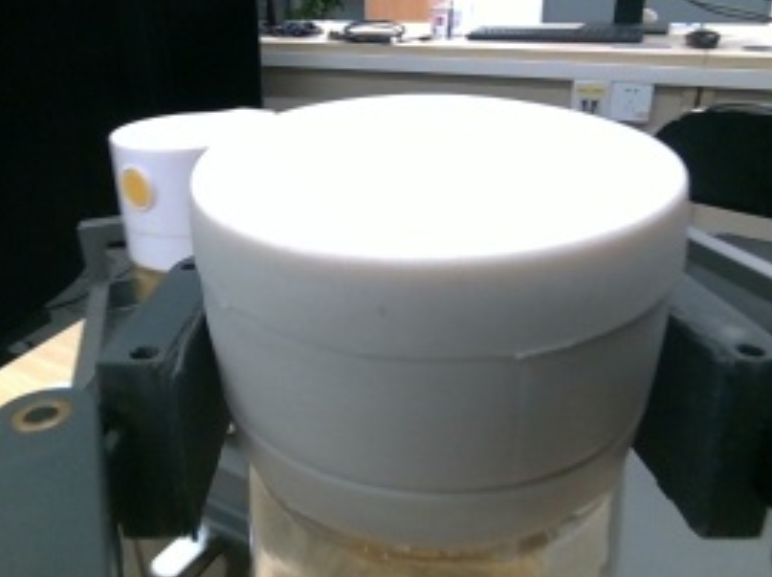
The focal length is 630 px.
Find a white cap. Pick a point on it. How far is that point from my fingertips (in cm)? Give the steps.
Where the fingertips would meet: pixel (408, 289), depth ~ 11.2 cm
White cap: pixel (443, 297), depth ~ 5.8 cm
Forward = object depth - fingertip depth = 5.8 - 11.2 = -5.4 cm
Right of the fingertips ~ -0.1 cm
Down from the fingertips ~ -0.2 cm
Straight-line distance = sqrt(forward**2 + right**2 + down**2) = sqrt((-5.4)**2 + (-0.1)**2 + (-0.2)**2) = 5.4 cm
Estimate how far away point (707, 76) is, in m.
1.344
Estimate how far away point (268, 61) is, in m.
1.797
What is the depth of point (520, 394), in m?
0.064
